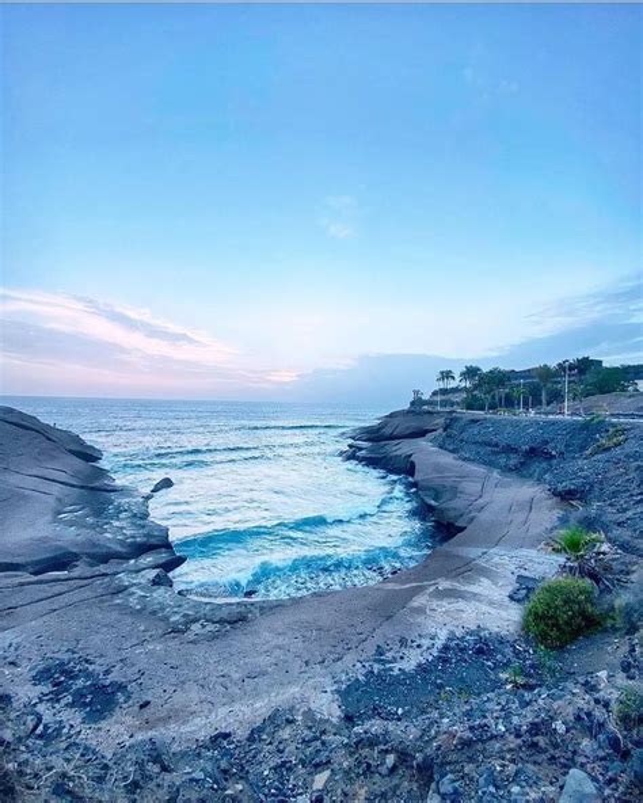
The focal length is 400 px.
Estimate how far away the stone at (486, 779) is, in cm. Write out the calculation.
Endpoints: (486, 767), (486, 788)
Real span ~ 30.0 cm
Span in the image = 788 - 767 = 21 px
Depth = focal length * real span / span in the image = 400 * 30.0 / 21 = 571.4 cm
